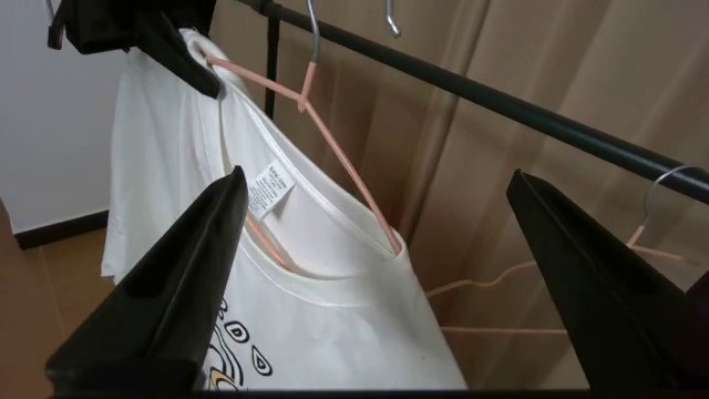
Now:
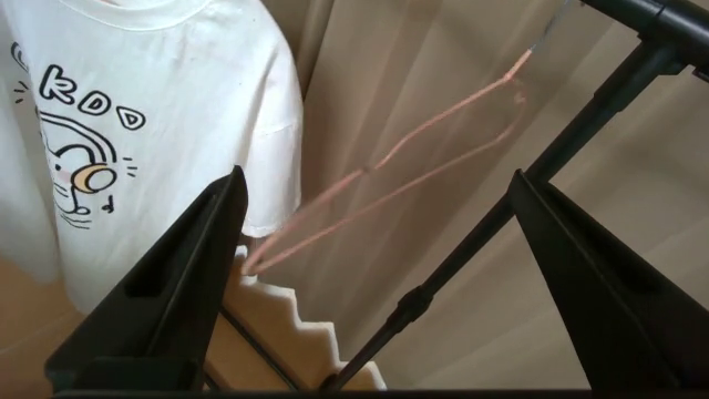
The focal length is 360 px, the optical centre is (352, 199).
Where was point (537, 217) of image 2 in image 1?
on the gripper
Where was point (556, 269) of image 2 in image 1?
on the gripper
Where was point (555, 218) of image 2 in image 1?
on the gripper
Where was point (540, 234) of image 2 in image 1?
on the gripper
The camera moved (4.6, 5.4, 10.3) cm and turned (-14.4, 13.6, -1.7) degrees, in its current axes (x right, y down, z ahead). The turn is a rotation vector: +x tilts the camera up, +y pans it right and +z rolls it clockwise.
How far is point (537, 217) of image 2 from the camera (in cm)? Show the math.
Same point in image 1: it moves with the camera, so can't triangulate
Estimated depth ≈ 14.1 cm
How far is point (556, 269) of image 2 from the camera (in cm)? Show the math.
Same point in image 1: it moves with the camera, so can't triangulate
Estimated depth ≈ 12.8 cm
